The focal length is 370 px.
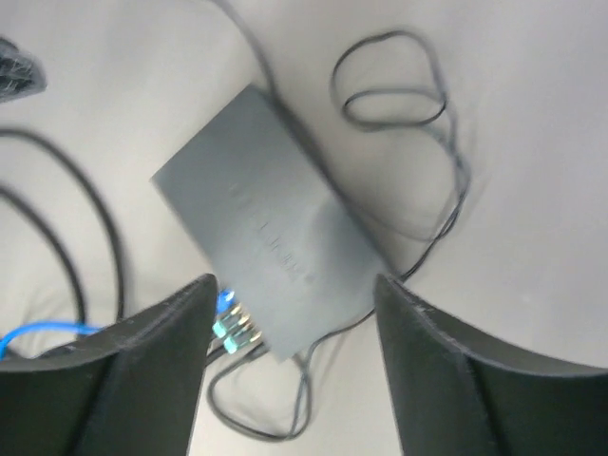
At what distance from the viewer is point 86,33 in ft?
0.96

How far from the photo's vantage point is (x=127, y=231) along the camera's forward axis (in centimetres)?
30.3

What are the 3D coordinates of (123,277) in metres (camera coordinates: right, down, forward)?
(-0.151, 0.039, 0.310)

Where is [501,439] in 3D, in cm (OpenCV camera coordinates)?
(3.3, 3.4, 6.1)

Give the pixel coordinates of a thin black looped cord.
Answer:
(389, 77)

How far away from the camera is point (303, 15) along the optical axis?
0.25 m

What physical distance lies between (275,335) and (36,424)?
20.7 centimetres

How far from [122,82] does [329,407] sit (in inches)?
11.63

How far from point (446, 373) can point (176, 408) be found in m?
0.07

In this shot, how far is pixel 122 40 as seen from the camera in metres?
0.28

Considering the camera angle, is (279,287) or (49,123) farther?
(49,123)

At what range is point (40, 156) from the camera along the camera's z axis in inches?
12.50

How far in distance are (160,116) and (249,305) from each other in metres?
0.16

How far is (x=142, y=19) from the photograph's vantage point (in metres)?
0.28

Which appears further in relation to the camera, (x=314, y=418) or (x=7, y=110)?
(x=7, y=110)

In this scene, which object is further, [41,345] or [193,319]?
[41,345]

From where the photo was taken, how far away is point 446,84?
22.9 centimetres

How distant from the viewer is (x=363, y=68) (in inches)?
9.48
